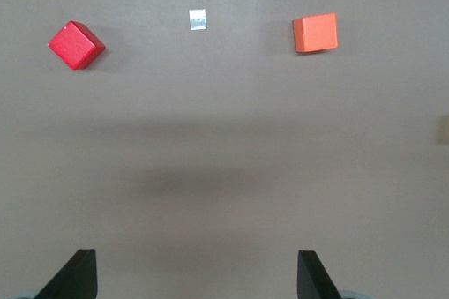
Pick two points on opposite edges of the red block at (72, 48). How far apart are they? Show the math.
Real size ~ 5.4 cm
Opposite edges: (63, 59), (90, 31)
Apparent size = sqrt((90 - 63)**2 + (59 - 31)**2) = 39 px
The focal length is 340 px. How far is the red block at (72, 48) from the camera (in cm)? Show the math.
Depth = focal length * real size / apparent size = 340 * 5.4 / 39 = 47.1 cm
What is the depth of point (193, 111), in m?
0.550
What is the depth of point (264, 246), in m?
0.611
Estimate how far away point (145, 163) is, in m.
0.563
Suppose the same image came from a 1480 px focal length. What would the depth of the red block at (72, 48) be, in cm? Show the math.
Depth = focal length * real size / apparent size = 1480 * 5.4 / 39 = 204.9 cm
